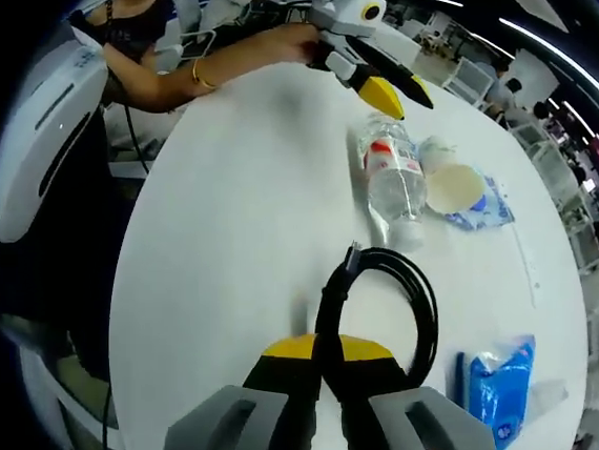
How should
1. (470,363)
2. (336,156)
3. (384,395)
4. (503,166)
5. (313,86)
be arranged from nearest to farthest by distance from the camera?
(384,395), (470,363), (336,156), (313,86), (503,166)

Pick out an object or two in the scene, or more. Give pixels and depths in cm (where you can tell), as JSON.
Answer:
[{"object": "cable", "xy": [392, 287]}, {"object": "tissue pack", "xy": [497, 386]}, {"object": "bottle", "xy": [392, 181], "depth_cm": 19.7}]

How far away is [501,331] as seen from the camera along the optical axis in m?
0.186

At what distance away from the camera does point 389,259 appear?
18.9 centimetres

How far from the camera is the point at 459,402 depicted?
134 mm

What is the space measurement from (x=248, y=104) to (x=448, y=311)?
38.2 centimetres

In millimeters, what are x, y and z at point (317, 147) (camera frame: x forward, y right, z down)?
(270, 22, -98)

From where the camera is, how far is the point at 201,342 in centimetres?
14.8

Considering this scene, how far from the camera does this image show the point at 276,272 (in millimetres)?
187

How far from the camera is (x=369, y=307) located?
184 millimetres

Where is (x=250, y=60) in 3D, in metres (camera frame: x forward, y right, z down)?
(0.240, -0.073, -0.225)

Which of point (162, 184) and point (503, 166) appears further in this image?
point (503, 166)

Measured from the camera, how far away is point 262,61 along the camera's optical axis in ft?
0.796

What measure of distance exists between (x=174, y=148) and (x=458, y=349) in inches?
16.05

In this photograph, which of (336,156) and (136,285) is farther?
(336,156)

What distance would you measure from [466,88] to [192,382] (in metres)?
2.921

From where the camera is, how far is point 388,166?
7.95 inches

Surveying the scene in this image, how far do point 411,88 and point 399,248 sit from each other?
0.685 feet
